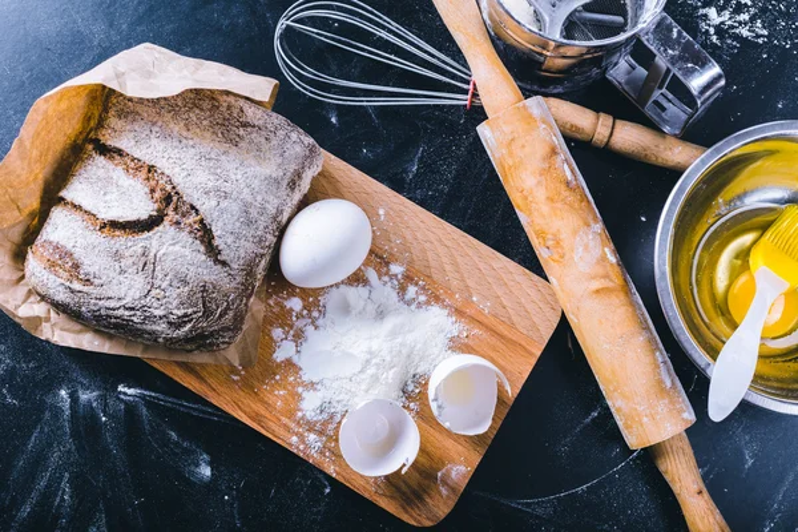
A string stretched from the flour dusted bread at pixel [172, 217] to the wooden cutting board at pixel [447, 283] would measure 16.6 cm.
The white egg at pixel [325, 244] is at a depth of 58.6 cm.
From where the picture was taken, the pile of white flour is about 61.6 cm away.
